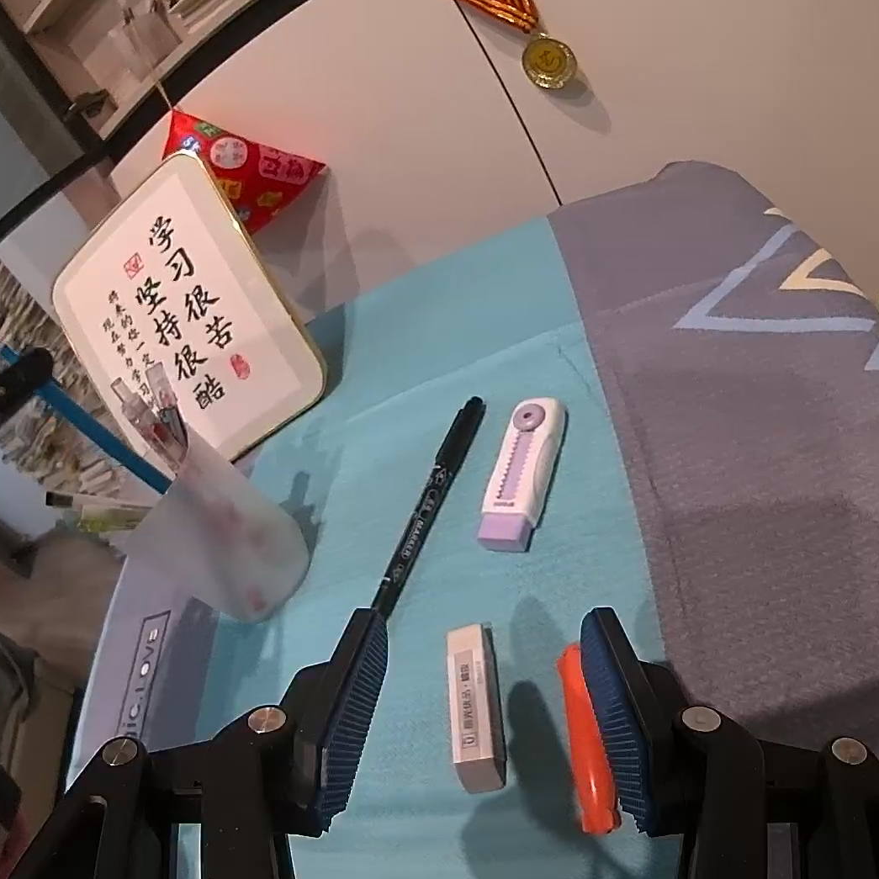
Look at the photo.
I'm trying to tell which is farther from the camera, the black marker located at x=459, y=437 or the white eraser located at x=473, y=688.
the black marker

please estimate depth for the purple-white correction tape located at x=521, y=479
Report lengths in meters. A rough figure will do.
0.22 meters

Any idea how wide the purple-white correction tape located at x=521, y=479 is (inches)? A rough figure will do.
1 inch

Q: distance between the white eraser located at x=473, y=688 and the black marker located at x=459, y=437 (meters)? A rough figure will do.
0.14 meters

